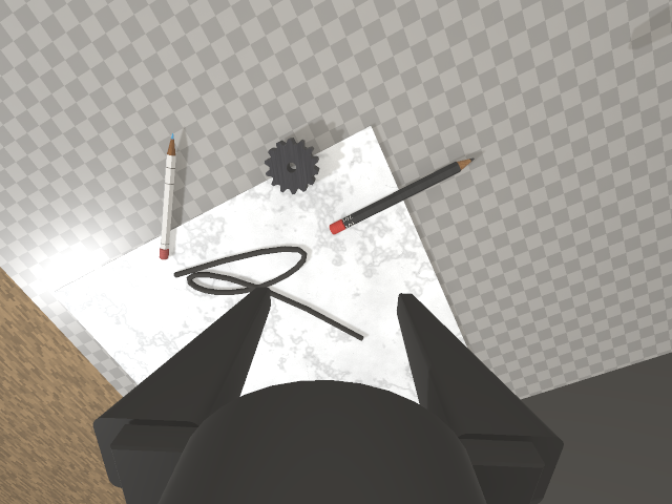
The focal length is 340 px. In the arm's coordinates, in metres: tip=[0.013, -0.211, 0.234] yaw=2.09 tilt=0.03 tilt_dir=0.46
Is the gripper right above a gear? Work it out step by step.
Gear: at (286, 171)
Where the gripper would land: (338, 202)
Offset right in the image ≈ -0.044 m
Offset up in the image ≈ 0.028 m
Image right, in the arm's axes = (cos(yaw), sin(yaw)) = (cos(2.09), sin(2.09)) = (-0.496, 0.868)
Image up, in the arm's axes = (-sin(yaw), cos(yaw)) = (-0.868, -0.496)
Move = offset right * image right + offset up * image up = -0.044 * (-0.496, 0.868) + 0.028 * (-0.868, -0.496) = (-0.002, -0.052) m
Goal = tip + move = (0.013, -0.211) + (-0.002, -0.052) = (0.011, -0.263) m
Length of the move = sqrt((-0.002)^2 + (-0.052)^2) = 0.052 m
Lined up (within 0.02 m)? 0.052 >= 0.02, so no
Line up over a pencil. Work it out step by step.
Pencil: at (399, 195)
Where the gripper would land: (338, 202)
Offset right in the image ≈ 0.051 m
Offset up in the image ≈ 0.011 m
Image right, in the arm's axes = (cos(yaw), sin(yaw)) = (cos(2.09), sin(2.09)) = (-0.496, 0.868)
Image up, in the arm's axes = (-sin(yaw), cos(yaw)) = (-0.868, -0.496)
Move = offset right * image right + offset up * image up = 0.051 * (-0.496, 0.868) + 0.011 * (-0.868, -0.496) = (-0.035, 0.039) m
Goal = tip + move = (0.013, -0.211) + (-0.035, 0.039) = (-0.022, -0.172) m
Length of the move = sqrt((-0.035)^2 + 0.039^2) = 0.052 m
Lined up before moving (within 0.02 m)? 0.052 >= 0.02, so no
